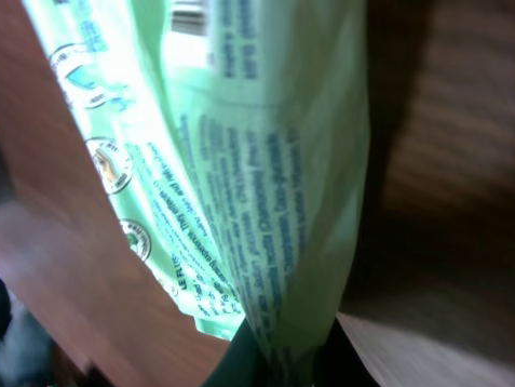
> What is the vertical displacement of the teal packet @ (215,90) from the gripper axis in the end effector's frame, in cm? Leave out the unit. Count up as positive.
6.3
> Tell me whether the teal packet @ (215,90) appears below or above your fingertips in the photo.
above
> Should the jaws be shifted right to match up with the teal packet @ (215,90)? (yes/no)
no
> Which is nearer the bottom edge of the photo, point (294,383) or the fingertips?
point (294,383)
